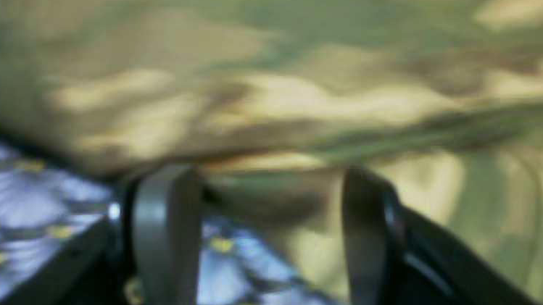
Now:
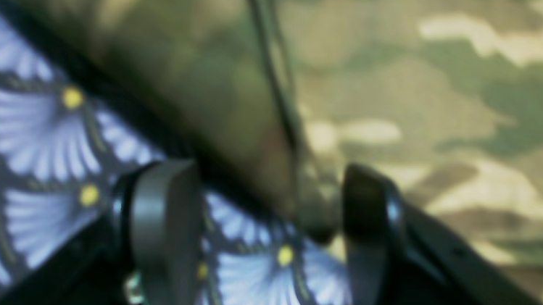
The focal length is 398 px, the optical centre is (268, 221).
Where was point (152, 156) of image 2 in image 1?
out of view
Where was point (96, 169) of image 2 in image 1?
out of view
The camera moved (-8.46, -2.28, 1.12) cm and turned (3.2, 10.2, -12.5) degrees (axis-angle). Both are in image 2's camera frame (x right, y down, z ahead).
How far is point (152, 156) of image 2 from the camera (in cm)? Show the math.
Same point in image 1: out of view, so can't triangulate
Depth ≈ 12.1 cm
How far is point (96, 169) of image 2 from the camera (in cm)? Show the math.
Same point in image 1: out of view, so can't triangulate
Depth ≈ 11.7 cm
